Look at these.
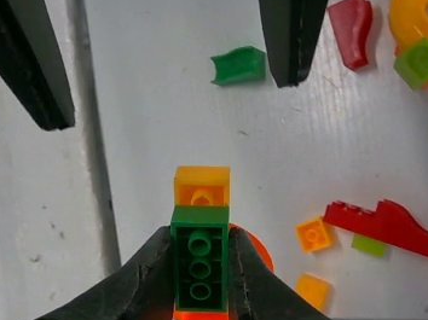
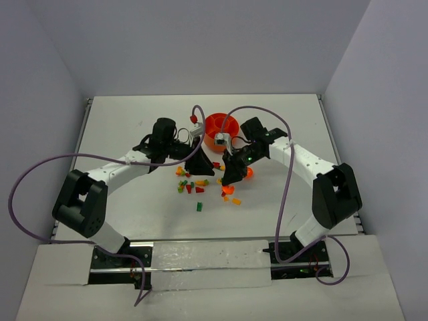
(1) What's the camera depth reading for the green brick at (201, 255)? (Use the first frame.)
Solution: ~11.6 centimeters
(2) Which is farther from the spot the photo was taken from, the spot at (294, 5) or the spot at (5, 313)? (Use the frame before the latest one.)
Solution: the spot at (5, 313)
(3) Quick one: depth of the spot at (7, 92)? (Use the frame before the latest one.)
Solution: ~39.1 centimeters
